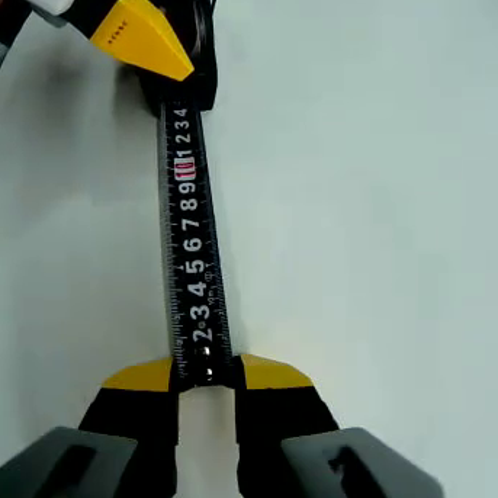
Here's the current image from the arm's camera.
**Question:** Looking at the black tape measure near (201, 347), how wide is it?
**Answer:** ~2.3 cm

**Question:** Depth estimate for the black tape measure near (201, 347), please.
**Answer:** ~11.3 cm

